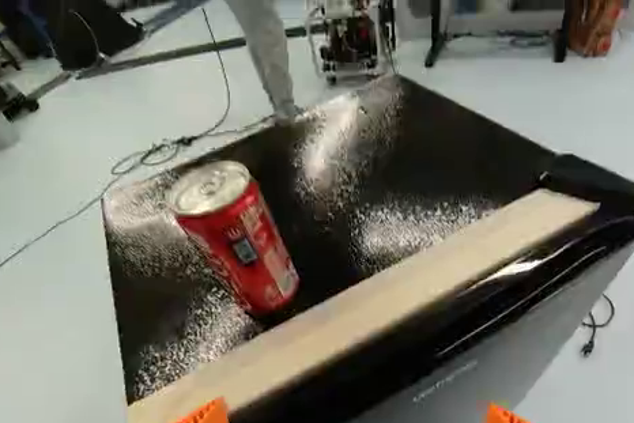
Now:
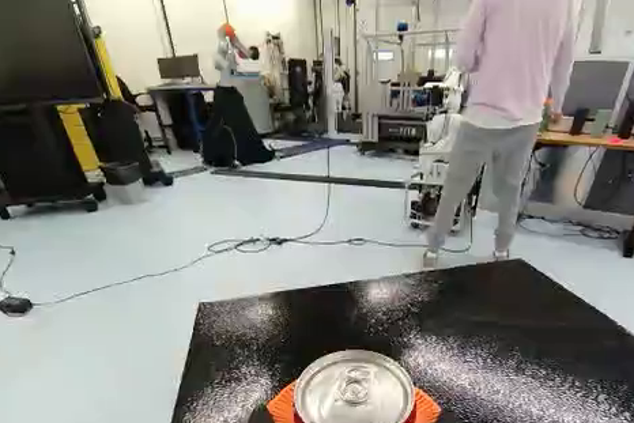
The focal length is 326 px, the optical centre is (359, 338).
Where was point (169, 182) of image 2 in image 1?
[35, 106]
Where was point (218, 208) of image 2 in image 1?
[103, 121]
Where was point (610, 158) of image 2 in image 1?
out of view
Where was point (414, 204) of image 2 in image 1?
[323, 52]
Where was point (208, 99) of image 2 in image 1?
out of view
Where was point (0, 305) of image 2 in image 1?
out of view
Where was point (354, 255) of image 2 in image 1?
hidden
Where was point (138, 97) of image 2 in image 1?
out of view
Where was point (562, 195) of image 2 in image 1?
out of view
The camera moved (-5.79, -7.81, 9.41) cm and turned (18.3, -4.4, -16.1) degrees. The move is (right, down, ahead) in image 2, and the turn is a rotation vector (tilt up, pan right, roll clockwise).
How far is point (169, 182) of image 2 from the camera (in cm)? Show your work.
In image 1: (35, 106)
Lens distortion: too large to triangulate
Depth ≈ 400.5 cm
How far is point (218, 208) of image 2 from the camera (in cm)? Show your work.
In image 1: (103, 121)
Lens distortion: too large to triangulate
Depth ≈ 329.0 cm
